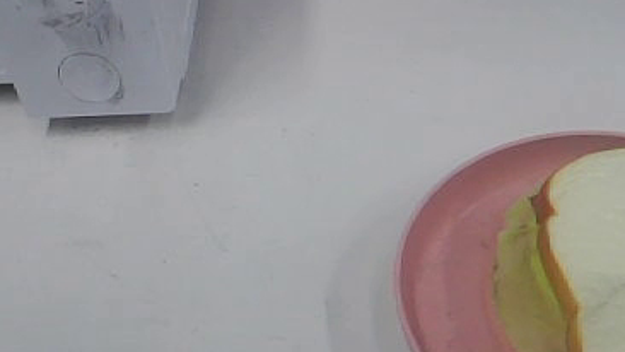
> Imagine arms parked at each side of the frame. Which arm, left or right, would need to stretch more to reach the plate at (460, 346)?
left
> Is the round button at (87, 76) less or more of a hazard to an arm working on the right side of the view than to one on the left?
less
